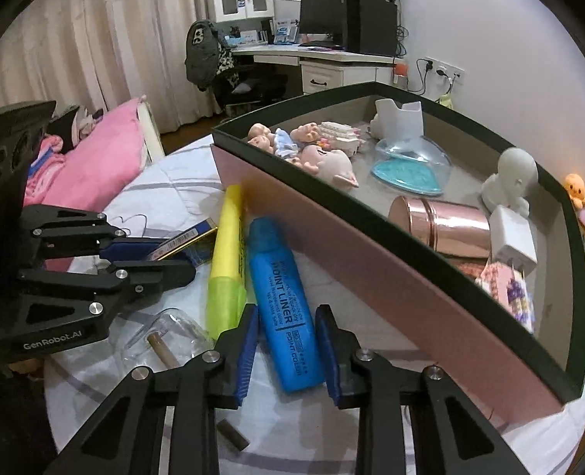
Is distance camera to pixel 217,242 smaller than 10 cm?
No

What's the as-the-crow-flies distance from pixel 467,321 to pixel 410,359? No need to be exact.
4 cm

Camera distance of the blue marker at 285,308? No need to be exact.
11 cm

How far off is the yellow marker at 229,265 from whoever took this picture? No need to be exact.
12 cm

